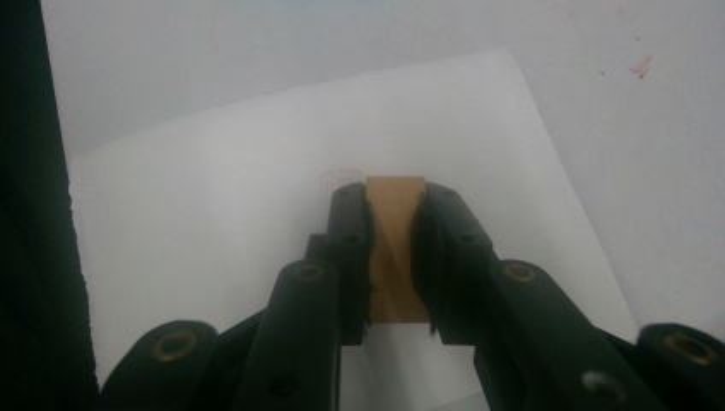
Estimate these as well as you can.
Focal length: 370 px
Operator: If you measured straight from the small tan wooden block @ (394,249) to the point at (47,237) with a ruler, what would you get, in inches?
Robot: 4.0
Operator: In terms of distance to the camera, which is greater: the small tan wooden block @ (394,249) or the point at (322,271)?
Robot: small tan wooden block @ (394,249)
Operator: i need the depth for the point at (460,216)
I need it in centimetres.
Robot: 8.2
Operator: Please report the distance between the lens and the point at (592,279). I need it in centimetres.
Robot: 11.2
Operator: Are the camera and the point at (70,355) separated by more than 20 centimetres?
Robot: No.
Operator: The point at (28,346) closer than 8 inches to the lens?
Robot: Yes.
